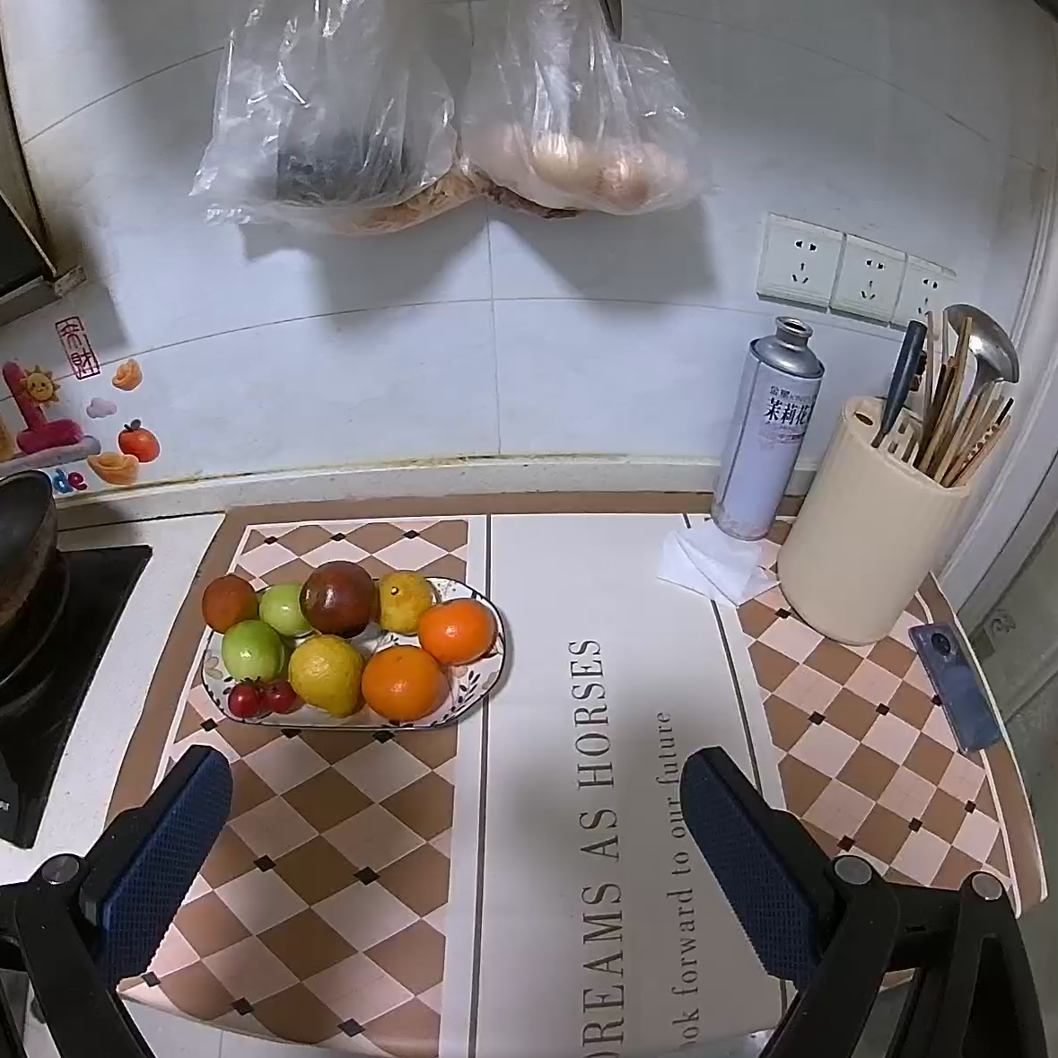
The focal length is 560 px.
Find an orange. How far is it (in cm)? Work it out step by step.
Location: (405, 682)
Edges: (374, 655), (431, 712)
Apparent size = sqrt((431 - 374)**2 + (712 - 655)**2) = 81 px
Actual size ~ 6.3 cm
Distance = focal length * actual size / apparent size = 560 * 6.3 / 81 = 43.6 cm
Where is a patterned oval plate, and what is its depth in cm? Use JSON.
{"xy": [469, 682], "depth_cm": 46.1}
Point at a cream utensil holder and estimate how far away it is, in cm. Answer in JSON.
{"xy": [873, 524], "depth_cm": 36.5}
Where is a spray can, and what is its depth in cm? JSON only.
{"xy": [783, 371], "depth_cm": 41.0}
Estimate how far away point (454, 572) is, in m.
0.56
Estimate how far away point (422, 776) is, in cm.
42.0
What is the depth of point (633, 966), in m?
0.31
